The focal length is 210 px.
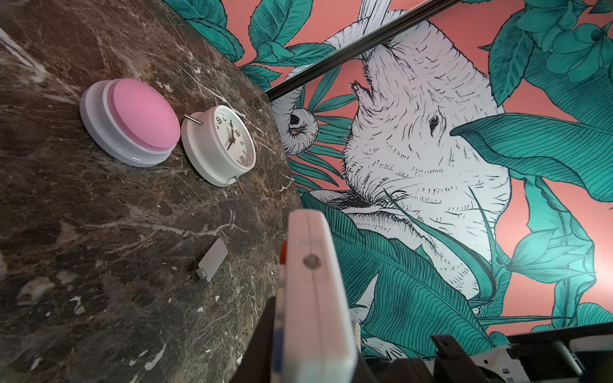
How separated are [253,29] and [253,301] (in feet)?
1.88

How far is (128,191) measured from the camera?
210 millimetres

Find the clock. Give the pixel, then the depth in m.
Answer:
(222, 145), 0.290 m

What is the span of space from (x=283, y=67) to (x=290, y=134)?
0.21 meters

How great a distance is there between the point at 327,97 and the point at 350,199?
1.154 feet

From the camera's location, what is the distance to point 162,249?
22.3 cm

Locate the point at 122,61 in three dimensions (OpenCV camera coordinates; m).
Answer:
(-0.207, -0.134, 0.250)

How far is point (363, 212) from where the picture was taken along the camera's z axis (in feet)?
2.41

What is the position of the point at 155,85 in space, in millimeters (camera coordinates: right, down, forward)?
(-192, -123, 285)

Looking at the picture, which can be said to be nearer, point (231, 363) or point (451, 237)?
point (231, 363)

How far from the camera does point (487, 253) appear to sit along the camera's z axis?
2.074ft

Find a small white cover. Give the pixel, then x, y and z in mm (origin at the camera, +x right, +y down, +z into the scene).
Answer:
[212, 261], at (-110, 90, 271)

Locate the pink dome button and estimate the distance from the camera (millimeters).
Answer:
(132,123), 202 millimeters

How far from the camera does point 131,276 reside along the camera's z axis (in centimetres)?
18.9

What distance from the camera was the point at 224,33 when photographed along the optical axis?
51.6 cm

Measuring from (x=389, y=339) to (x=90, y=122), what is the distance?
0.89 metres

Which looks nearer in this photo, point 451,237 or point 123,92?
point 123,92

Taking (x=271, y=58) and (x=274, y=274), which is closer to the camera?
(x=274, y=274)

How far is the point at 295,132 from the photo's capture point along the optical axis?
807 millimetres

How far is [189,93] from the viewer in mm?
349
